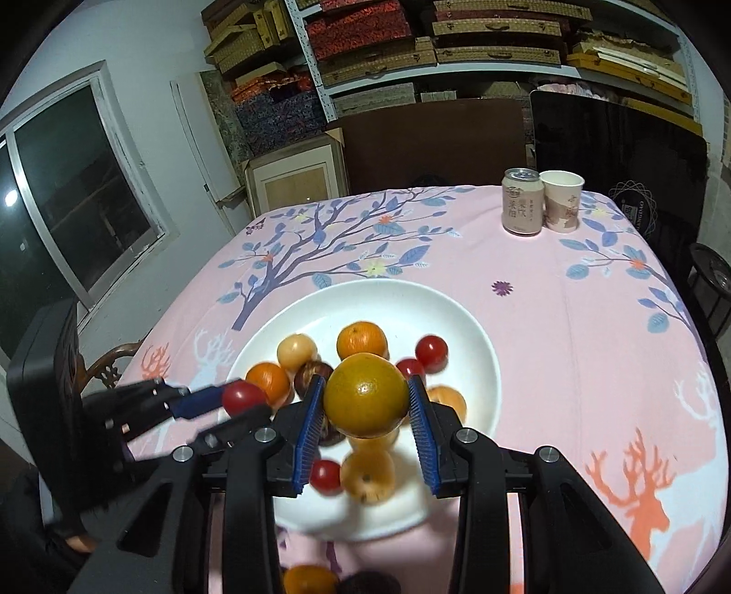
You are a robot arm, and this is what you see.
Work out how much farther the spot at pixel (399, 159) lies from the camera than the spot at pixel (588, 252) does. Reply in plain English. 0.853m, approximately.
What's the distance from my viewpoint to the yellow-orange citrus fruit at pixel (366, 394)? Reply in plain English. 0.107m.
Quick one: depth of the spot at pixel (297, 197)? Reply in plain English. 1.363m, roughly.
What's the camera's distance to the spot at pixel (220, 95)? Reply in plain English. It's about 1.117m away.
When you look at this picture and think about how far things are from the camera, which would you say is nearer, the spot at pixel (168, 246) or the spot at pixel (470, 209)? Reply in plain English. The spot at pixel (470, 209) is nearer the lens.
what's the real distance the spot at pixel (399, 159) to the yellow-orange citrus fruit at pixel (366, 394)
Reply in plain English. They're about 1.287m apart.
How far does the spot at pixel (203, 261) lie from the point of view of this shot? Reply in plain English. Depth: 1.348m.
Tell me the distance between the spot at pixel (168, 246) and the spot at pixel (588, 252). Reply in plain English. It comes to 1.597m.
